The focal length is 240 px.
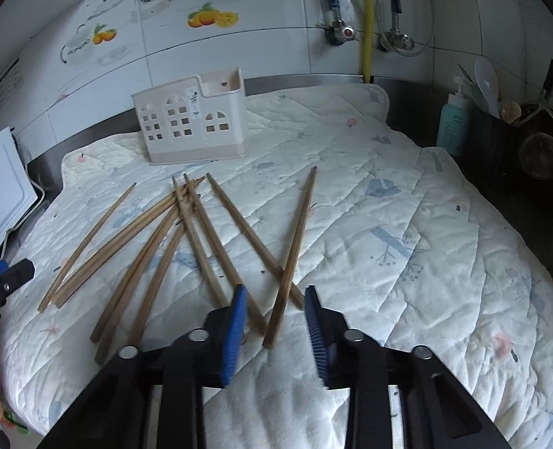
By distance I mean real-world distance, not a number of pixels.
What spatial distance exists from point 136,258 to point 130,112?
384mm

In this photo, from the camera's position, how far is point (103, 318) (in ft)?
0.474

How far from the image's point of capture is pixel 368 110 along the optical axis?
1.440ft

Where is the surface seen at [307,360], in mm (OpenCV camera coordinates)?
(18, 79, 120)

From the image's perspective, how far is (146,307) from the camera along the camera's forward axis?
0.153 metres

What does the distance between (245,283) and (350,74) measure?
0.484 m

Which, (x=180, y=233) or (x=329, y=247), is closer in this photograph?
(x=329, y=247)

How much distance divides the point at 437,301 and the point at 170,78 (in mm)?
550

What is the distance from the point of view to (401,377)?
59mm

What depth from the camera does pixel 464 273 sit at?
0.146m

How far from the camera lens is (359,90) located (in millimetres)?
409

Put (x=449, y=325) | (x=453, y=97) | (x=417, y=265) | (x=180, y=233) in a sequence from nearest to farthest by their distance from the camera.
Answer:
(x=449, y=325) → (x=417, y=265) → (x=180, y=233) → (x=453, y=97)

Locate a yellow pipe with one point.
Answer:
(368, 22)

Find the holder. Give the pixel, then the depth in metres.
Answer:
(190, 126), 0.330 metres

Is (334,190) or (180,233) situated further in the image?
(334,190)

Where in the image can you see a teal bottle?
(452, 122)

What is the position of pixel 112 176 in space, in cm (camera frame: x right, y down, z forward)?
(-32.8, -10.0, 38.4)

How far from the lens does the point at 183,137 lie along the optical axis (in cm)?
34.3

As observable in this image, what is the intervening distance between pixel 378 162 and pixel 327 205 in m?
0.135

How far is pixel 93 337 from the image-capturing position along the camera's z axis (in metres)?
0.129
